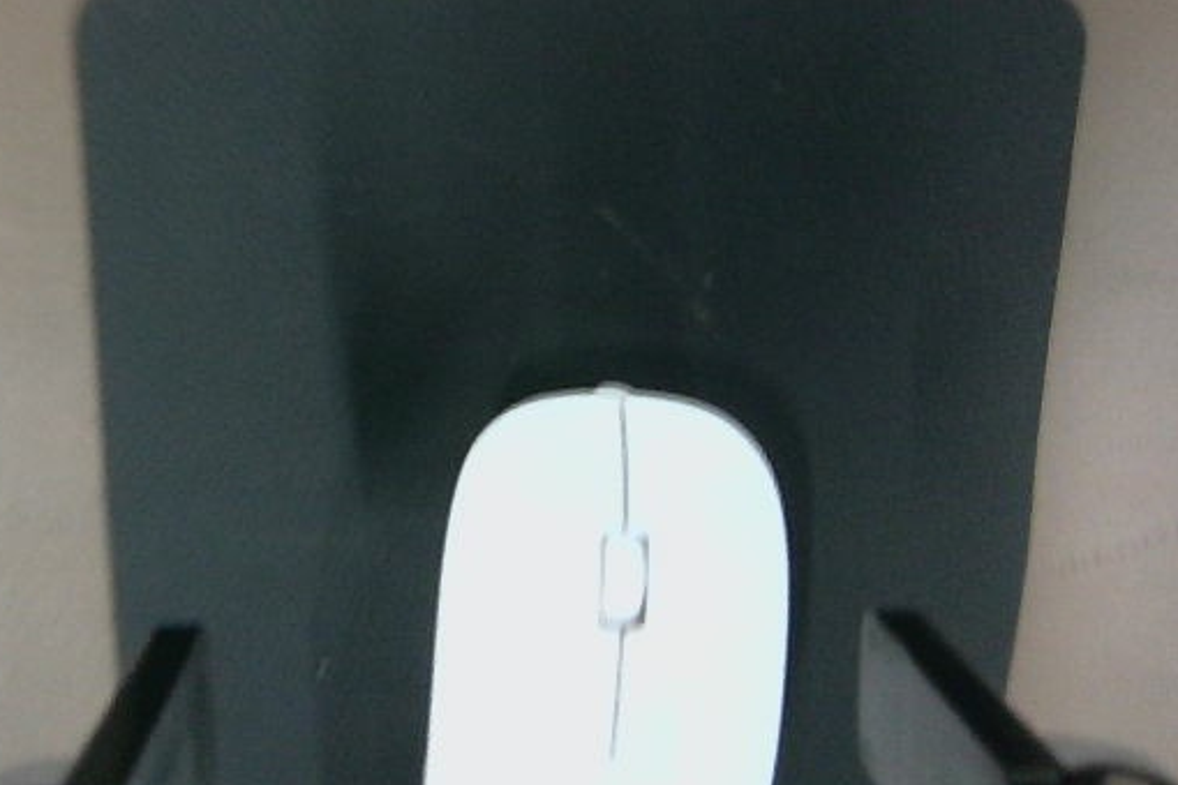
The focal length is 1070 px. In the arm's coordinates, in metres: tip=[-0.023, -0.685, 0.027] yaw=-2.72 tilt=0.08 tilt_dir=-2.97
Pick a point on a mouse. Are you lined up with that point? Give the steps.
Mouse: pixel (613, 624)
Going straight down, the gripper lands at: (524, 624)
Error right in the image ≈ 0.014 m
Error up in the image ≈ -0.001 m
Image right, in the arm's axes = (cos(yaw), sin(yaw)) = (cos(-2.72), sin(-2.72)) = (-0.912, -0.409)
Image up, in the arm's axes = (-sin(yaw), cos(yaw)) = (0.409, -0.912)
Move = error right * image right + error up * image up = 0.014 * (-0.912, -0.409) + (-0.001) * (0.409, -0.912) = (-0.013, -0.005) m
Target = tip + move = (-0.023, -0.685) + (-0.013, -0.005) = (-0.036, -0.690) m
Length of the move = sqrt((-0.013)^2 + (-0.005)^2) = 0.014 m
Lined up (within 0.02 m)? 0.014 < 0.02, so yes
